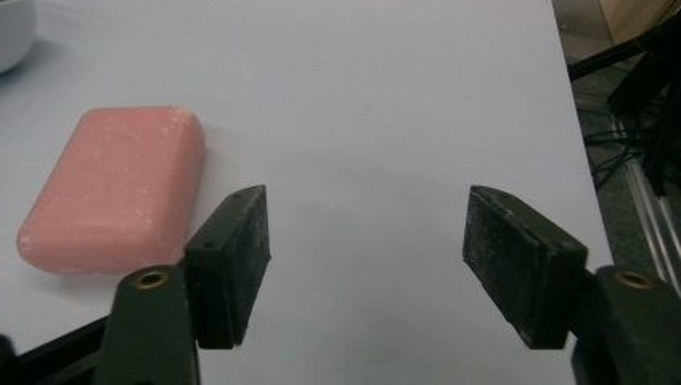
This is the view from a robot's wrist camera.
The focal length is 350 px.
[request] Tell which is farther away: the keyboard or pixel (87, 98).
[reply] The camera can't see the keyboard from here.
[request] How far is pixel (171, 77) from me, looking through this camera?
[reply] approx. 21.9 cm
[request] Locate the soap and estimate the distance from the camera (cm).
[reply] (111, 188), 13.4 cm
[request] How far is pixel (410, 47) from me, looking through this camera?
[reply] approx. 24.1 cm
